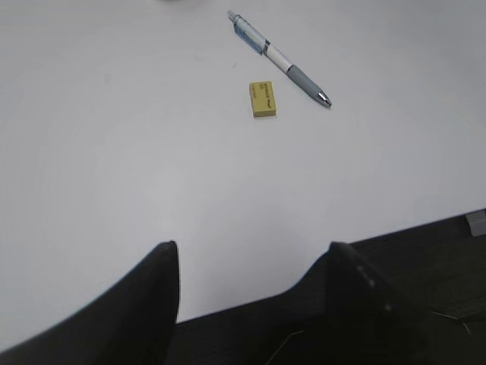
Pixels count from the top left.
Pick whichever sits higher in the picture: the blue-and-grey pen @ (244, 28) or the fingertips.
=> the blue-and-grey pen @ (244, 28)
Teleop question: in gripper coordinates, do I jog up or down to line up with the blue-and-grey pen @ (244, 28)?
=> up
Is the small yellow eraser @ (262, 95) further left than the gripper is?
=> no
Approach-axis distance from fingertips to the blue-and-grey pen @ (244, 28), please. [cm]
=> ~31.0 cm
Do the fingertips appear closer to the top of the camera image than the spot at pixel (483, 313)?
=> yes
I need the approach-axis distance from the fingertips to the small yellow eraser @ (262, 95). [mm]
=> ~255 mm
